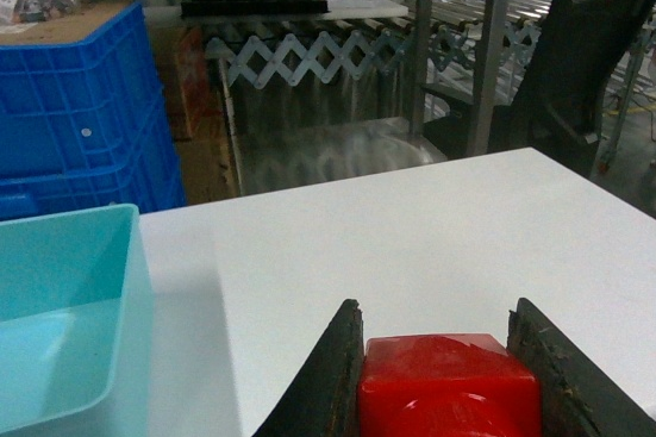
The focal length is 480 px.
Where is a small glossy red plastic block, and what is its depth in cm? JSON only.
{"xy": [450, 429], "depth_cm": 7.0}
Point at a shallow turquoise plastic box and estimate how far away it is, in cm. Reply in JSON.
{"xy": [75, 283], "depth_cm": 46.1}
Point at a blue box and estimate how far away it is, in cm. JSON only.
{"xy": [75, 99], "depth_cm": 58.8}
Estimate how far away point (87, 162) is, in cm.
62.8
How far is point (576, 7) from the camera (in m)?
1.125
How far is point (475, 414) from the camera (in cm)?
7.3
